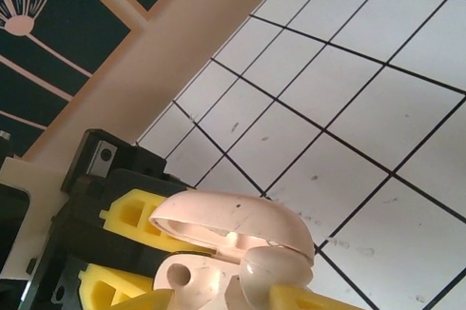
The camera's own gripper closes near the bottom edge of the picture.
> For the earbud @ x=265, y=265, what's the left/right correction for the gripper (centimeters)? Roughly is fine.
Probably 1 cm to the right.
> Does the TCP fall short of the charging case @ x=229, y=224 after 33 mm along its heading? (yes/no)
No.
